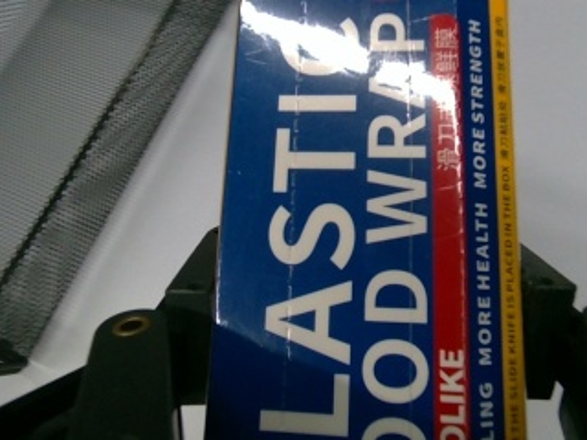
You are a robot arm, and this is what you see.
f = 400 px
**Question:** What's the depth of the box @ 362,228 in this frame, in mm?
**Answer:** I'd say 69 millimetres.

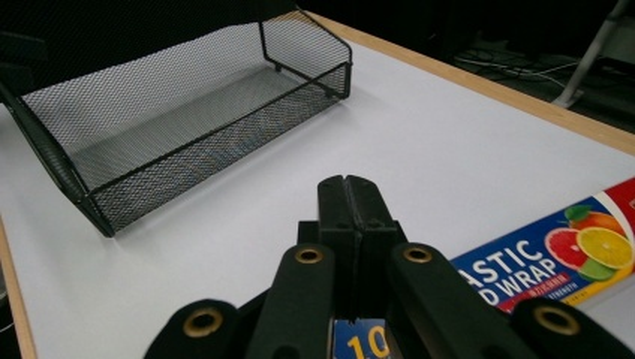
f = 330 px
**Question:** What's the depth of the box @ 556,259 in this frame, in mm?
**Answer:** I'd say 198 millimetres.

